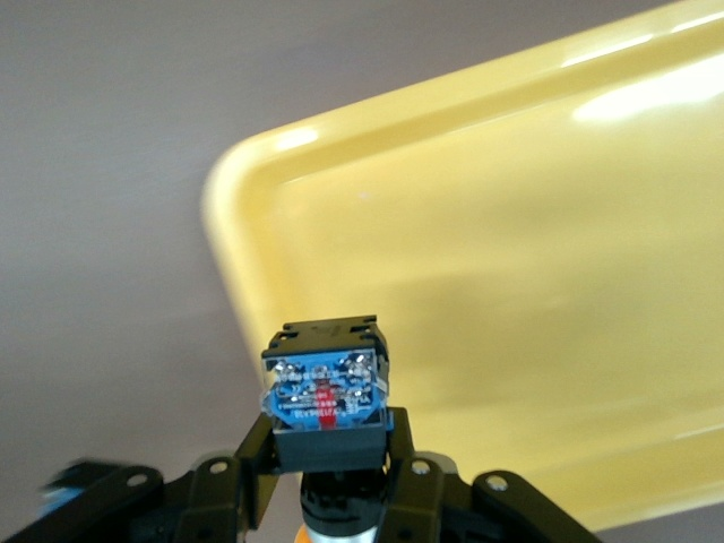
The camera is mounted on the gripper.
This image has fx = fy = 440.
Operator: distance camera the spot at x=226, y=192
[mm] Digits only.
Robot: 214
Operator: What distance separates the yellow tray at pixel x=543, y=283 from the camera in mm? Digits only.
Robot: 251
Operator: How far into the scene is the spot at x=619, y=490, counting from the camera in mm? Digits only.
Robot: 257
